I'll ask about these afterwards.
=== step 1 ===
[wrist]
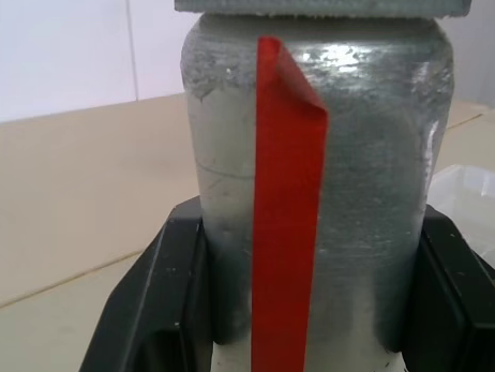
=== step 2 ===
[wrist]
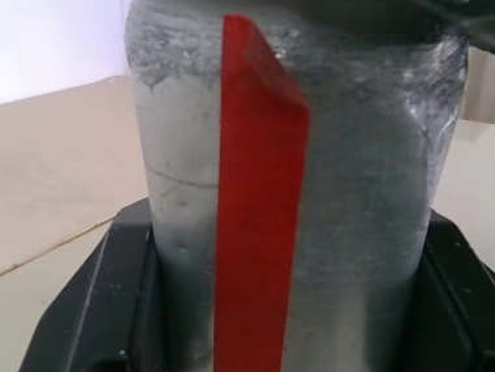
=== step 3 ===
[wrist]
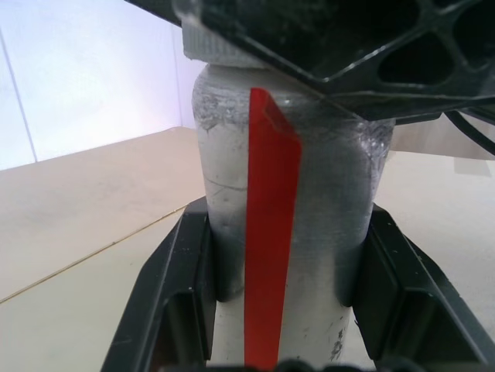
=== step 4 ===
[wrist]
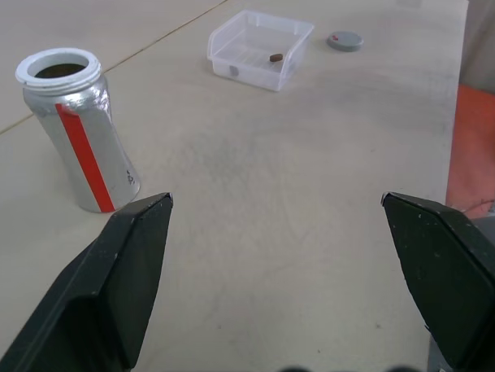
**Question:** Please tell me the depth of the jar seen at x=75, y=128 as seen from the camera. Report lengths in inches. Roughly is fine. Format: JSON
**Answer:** {"estimate_in": 7}

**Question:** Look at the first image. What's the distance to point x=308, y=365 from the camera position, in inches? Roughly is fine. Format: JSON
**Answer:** {"estimate_in": 3}

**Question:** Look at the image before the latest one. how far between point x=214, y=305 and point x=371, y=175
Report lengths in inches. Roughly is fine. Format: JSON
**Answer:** {"estimate_in": 2}

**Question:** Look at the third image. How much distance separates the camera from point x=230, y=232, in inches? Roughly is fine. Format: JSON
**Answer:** {"estimate_in": 3}

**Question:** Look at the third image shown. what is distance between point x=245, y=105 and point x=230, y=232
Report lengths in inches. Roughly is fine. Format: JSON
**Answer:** {"estimate_in": 1}

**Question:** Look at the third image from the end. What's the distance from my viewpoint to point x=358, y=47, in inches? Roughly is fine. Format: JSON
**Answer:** {"estimate_in": 2}

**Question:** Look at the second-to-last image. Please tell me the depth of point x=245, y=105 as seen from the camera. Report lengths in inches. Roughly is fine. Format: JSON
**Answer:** {"estimate_in": 2}

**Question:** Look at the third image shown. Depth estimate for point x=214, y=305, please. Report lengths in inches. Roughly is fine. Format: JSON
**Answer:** {"estimate_in": 3}

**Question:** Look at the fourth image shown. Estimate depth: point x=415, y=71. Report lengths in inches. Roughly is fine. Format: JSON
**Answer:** {"estimate_in": 16}

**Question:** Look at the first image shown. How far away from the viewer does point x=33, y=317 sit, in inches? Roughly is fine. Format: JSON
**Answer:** {"estimate_in": 8}

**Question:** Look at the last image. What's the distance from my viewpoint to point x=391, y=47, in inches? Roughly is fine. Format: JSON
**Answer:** {"estimate_in": 18}

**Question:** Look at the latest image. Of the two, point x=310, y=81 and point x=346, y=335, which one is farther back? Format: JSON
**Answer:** {"estimate": "point x=310, y=81"}

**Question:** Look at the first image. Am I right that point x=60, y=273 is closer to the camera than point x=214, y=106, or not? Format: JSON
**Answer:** {"estimate": false}

